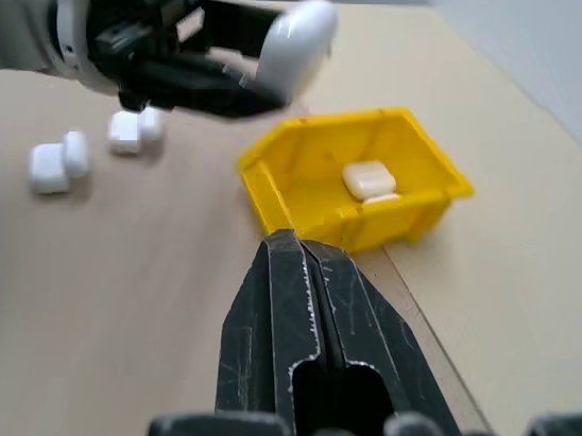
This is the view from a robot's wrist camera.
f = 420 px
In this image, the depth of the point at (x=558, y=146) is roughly 61.5 cm.
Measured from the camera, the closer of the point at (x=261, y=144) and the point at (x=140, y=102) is the point at (x=140, y=102).
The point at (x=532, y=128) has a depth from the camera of 63.3 cm.
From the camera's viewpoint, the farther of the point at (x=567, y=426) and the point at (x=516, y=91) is the point at (x=516, y=91).
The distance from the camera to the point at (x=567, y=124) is 60.5 cm.
